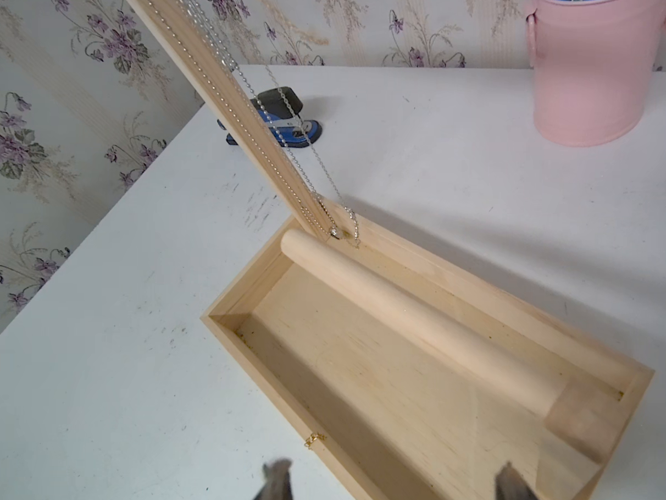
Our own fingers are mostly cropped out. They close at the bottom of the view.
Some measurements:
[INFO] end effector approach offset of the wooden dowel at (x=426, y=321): 1.8 inches
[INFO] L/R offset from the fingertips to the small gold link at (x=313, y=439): 1.9 inches to the left
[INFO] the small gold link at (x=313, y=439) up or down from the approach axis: down
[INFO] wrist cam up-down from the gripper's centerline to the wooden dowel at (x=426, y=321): 0.7 inches up
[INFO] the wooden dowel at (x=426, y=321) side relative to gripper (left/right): right
